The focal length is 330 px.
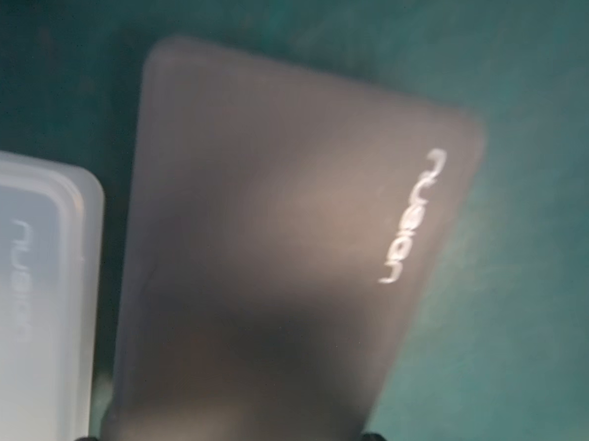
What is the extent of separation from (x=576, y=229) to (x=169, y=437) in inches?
5.39

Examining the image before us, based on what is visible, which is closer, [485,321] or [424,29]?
[424,29]

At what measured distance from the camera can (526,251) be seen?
0.387ft

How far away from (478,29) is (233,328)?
9.5 centimetres

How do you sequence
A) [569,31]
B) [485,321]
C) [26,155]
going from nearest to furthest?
[26,155]
[569,31]
[485,321]

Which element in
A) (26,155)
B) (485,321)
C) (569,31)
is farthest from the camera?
(485,321)

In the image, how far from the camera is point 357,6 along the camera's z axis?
0.09 metres

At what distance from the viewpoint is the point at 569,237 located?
0.12m

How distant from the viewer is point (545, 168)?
4.34 inches

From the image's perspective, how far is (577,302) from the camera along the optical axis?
0.420ft

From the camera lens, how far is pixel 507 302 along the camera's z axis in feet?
0.40

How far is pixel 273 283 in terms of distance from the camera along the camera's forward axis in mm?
86

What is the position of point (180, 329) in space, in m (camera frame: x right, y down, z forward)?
(-0.031, 0.027, 0.083)

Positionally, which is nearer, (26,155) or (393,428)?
(26,155)

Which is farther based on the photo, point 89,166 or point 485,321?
point 485,321

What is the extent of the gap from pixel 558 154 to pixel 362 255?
64 millimetres

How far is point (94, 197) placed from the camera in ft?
0.27

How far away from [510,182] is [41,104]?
0.429 ft

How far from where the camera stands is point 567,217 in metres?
0.12

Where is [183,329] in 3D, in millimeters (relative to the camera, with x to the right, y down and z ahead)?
(-30, 28, 84)

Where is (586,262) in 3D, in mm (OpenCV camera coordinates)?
(90, 13, 124)

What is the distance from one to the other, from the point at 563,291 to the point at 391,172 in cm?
8.1

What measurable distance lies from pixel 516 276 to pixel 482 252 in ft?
0.05
